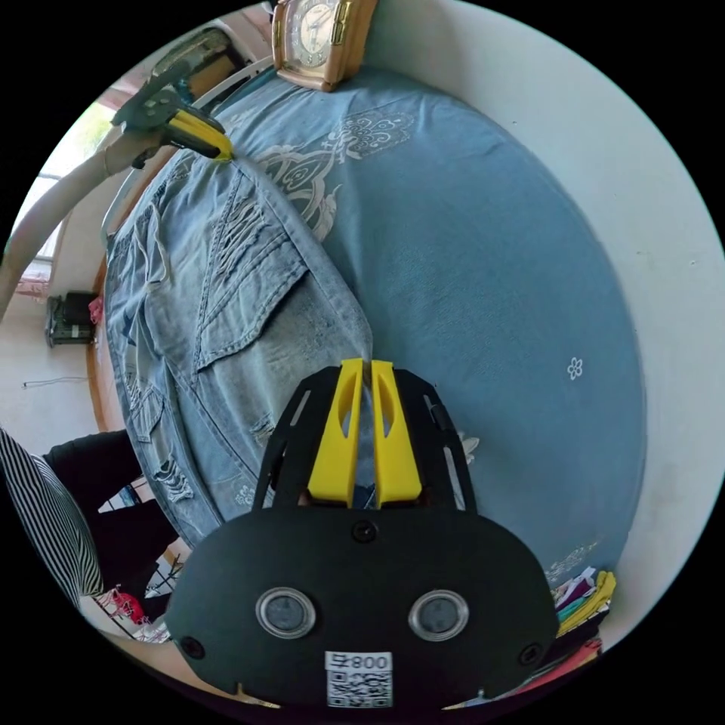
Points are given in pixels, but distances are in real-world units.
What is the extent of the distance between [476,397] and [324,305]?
0.512 ft

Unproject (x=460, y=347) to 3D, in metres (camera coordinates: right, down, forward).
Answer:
(0.082, -0.020, 0.168)

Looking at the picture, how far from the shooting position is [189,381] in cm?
22.3

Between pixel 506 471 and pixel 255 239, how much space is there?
357 millimetres

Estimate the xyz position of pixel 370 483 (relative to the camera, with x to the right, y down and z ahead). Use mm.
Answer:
(6, 108, 185)

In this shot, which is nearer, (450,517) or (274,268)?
(450,517)

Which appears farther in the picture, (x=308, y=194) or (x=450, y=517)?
(x=308, y=194)

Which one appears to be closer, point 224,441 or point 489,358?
point 489,358

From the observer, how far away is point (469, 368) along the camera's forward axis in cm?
16.8

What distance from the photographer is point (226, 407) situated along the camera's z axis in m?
0.215

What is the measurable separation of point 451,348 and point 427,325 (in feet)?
0.094

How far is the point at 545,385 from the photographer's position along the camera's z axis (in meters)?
0.156

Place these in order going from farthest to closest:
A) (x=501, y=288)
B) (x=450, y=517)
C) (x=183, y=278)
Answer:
(x=183, y=278) → (x=501, y=288) → (x=450, y=517)

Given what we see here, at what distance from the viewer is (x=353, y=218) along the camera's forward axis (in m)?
0.172

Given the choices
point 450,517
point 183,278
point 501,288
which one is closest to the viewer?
point 450,517

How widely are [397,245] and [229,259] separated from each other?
0.189 metres

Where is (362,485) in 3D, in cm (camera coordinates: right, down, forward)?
(-0.2, 11.1, 18.6)

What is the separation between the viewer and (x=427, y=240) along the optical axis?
16.3 centimetres

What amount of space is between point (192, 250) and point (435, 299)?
0.325 meters

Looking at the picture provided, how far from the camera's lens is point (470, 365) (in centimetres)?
16.8

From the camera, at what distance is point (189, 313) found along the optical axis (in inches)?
8.54

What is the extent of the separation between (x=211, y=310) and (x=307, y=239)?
0.143 meters

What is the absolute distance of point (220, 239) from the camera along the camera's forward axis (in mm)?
197
